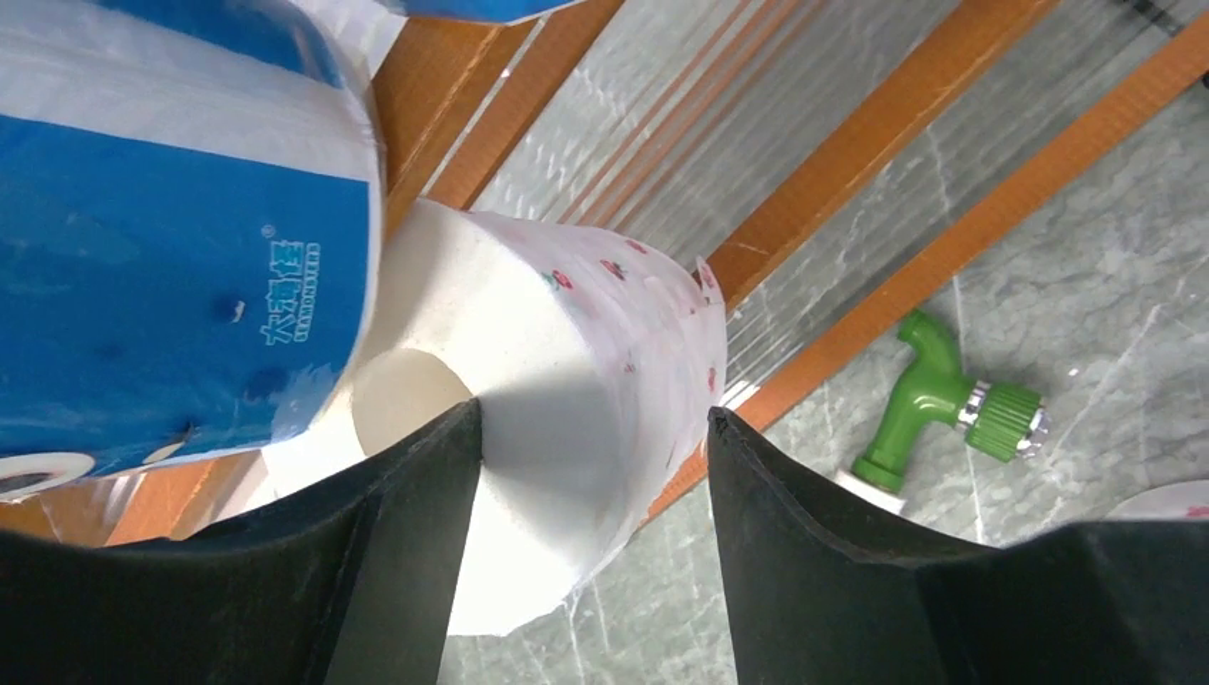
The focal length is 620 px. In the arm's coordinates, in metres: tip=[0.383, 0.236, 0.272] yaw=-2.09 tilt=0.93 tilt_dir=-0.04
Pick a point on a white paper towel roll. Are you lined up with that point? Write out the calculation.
White paper towel roll: at (548, 320)
Where the gripper would land if lowered vertically: (591, 417)
Gap right in the picture ≈ -0.002 m
Gap up in the picture ≈ 0.024 m
Picture right, in the arm's axes = (cos(yaw), sin(yaw)) = (cos(-2.09), sin(-2.09)) = (-0.496, -0.868)
Picture up, in the arm's axes = (-sin(yaw), cos(yaw)) = (0.868, -0.496)
Move = gap right × picture right + gap up × picture up = -0.002 × (-0.496, -0.868) + 0.024 × (0.868, -0.496) = (0.022, -0.010) m
Target = tip + move = (0.383, 0.236) + (0.022, -0.010) = (0.405, 0.226) m
Distance to move = √(0.022² + (-0.010)²) = 0.024 m
Lined up (within 0.02 m)? 0.024 ≥ 0.02, so no
